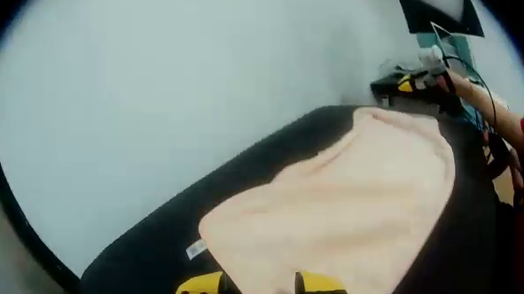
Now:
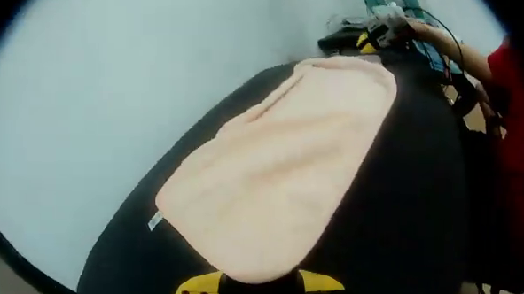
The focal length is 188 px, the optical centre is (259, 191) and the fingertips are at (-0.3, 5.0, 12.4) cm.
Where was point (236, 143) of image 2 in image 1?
[293, 195]
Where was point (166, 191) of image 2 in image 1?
[211, 222]
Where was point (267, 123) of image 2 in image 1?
[328, 182]
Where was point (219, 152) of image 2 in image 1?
[274, 201]
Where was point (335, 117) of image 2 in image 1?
[396, 193]
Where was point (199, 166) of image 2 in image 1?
[251, 209]
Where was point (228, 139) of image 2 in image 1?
[283, 189]
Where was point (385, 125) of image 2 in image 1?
[445, 211]
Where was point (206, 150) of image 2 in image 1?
[257, 195]
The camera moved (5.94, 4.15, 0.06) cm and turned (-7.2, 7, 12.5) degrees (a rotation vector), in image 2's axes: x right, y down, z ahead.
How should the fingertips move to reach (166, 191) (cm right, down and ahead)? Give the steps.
In image 1: (211, 222)
Lens distortion: too large to triangulate
Depth ≈ 32.0 cm
Right of the camera ≈ -17.3 cm
Down from the camera ≈ 0.0 cm
Offset = (right, down, depth) - fingertips = (-17.3, 0.0, 32.0) - (-0.3, 5.0, 12.4) = (-17.0, -5.0, 19.6) cm
Between the fingers? no
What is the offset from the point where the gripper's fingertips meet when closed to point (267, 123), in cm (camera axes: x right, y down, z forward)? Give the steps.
In image 1: (328, 182)
Lens distortion: too large to triangulate
Depth ≈ 32.1 cm
Right of the camera ≈ 1.5 cm
Down from the camera ≈ -12.2 cm
Offset = (right, down, depth) - fingertips = (1.5, -12.2, 32.1) - (-0.3, 5.0, 12.4) = (1.8, -17.2, 19.7) cm
Between the fingers? no
